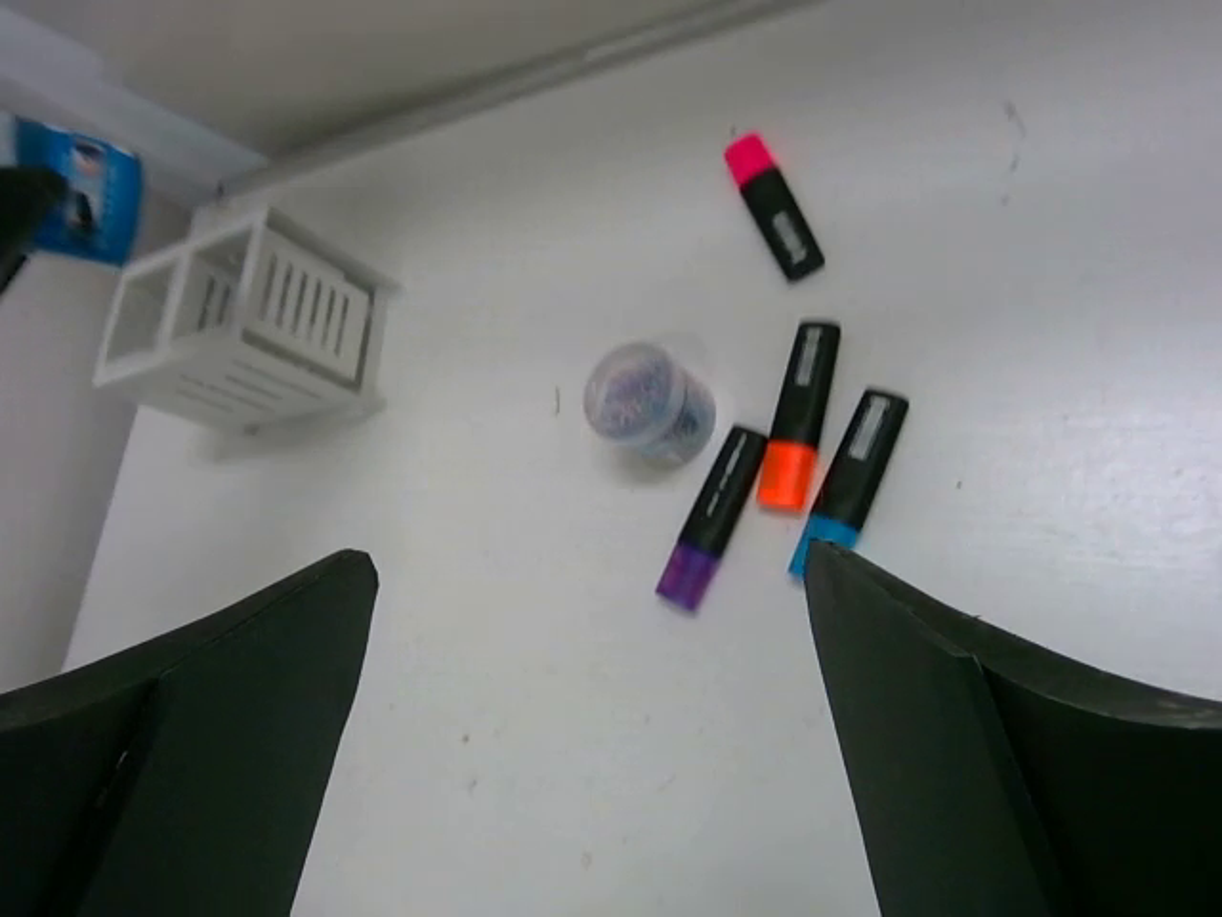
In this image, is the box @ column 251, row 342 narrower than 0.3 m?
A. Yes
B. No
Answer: A. Yes
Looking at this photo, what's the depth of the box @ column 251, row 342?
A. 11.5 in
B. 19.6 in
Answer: B. 19.6 in
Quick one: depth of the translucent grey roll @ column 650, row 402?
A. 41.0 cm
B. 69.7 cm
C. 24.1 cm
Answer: A. 41.0 cm
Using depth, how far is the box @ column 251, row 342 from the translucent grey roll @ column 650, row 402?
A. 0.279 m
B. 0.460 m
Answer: A. 0.279 m
